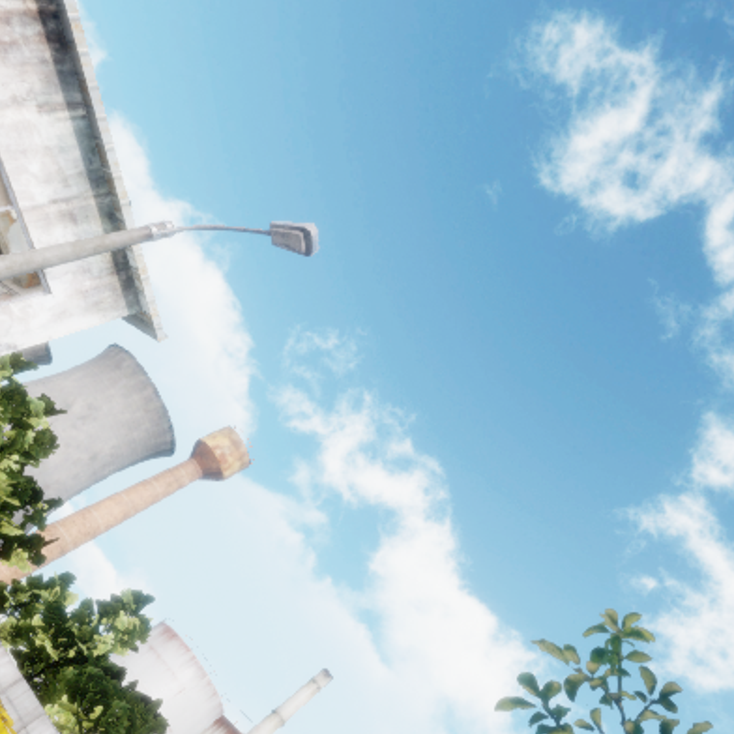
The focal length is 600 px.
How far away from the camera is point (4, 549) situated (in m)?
37.1

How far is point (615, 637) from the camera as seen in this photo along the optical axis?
258 centimetres

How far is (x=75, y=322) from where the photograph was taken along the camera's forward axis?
1499 centimetres

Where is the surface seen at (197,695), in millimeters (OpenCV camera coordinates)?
(-18182, 36111, 62668)

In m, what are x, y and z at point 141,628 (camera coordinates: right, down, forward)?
(-13.83, 16.49, 36.67)

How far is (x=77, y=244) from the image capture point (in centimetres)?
1014

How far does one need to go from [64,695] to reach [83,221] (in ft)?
96.5

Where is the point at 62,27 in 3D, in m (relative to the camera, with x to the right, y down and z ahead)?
(-5.80, -6.42, 13.28)

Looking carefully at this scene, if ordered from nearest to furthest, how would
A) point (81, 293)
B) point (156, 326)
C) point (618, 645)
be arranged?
point (618, 645) → point (81, 293) → point (156, 326)

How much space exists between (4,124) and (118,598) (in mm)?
32203

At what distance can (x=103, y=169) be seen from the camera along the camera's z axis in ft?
47.4

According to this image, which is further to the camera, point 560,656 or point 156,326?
point 156,326

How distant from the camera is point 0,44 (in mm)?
12688

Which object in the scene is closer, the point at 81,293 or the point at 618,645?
the point at 618,645

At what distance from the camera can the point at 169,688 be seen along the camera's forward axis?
61.7m

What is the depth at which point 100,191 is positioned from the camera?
14584mm

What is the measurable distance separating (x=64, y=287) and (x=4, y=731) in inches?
639

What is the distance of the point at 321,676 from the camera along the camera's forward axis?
2348 inches

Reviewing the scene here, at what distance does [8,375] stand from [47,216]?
1818 cm

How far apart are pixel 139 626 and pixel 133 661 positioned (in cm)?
3268

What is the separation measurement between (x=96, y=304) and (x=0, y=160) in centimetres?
336

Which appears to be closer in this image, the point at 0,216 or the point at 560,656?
the point at 560,656

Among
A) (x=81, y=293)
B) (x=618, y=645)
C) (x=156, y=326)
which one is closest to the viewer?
(x=618, y=645)
